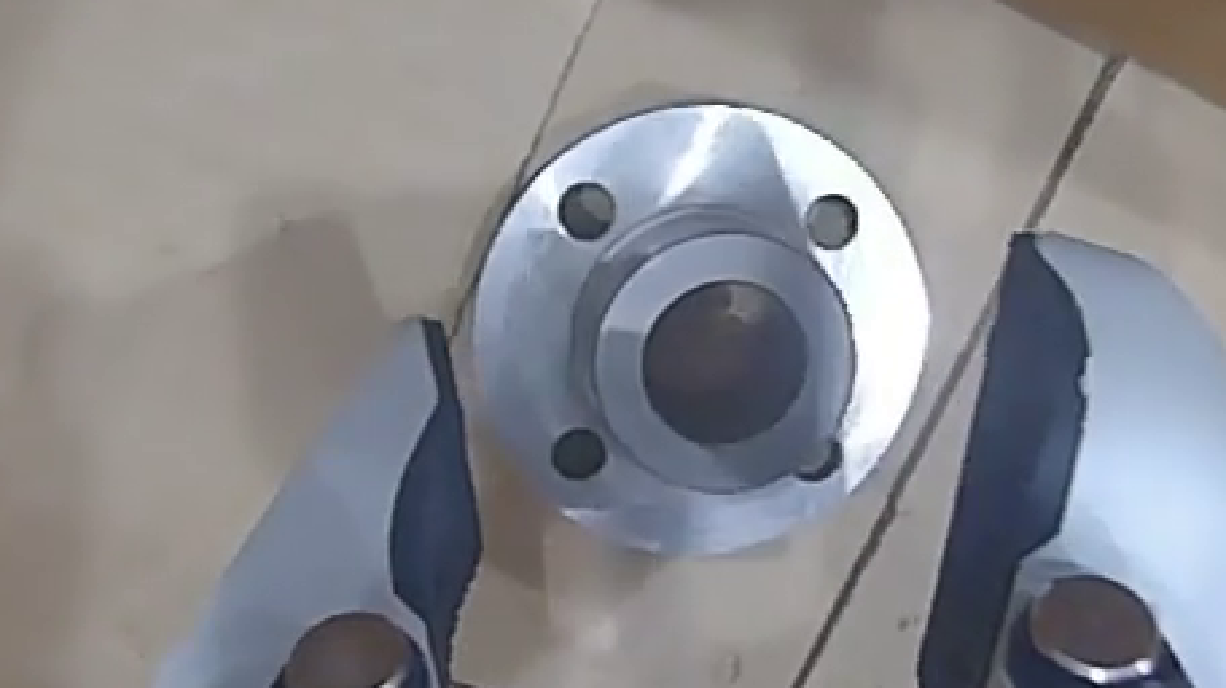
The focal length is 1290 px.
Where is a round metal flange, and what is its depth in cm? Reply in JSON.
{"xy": [711, 364], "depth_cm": 15.1}
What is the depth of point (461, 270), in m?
0.156
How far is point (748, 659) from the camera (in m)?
0.172
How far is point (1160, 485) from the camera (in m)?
0.097
